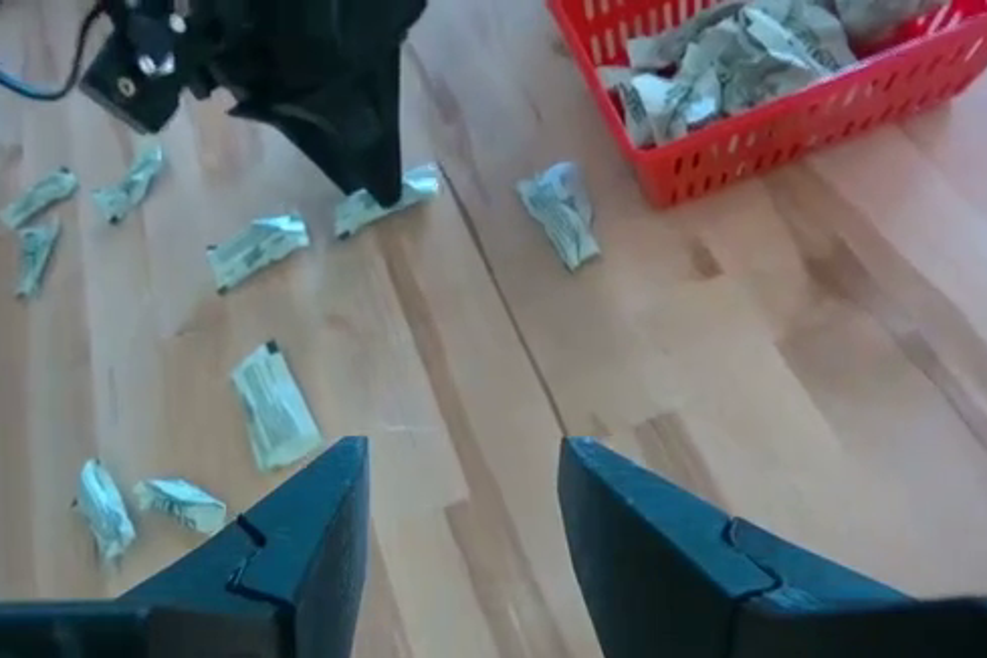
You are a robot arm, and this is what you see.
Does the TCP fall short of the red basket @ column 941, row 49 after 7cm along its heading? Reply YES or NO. YES.
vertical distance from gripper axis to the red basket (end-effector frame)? 7.7cm up.
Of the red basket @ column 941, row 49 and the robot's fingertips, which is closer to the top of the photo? The red basket @ column 941, row 49.
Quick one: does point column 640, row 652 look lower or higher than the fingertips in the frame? Lower.
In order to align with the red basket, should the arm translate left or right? Right.
